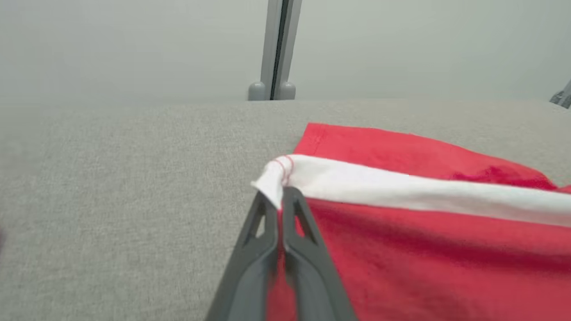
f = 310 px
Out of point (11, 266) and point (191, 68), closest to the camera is point (11, 266).
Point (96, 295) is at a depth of 0.181 m.
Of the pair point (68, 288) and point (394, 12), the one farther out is point (394, 12).
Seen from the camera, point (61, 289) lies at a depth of 0.181 m.
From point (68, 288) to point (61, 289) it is 0.004 m.
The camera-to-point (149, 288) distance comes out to 0.189 m.
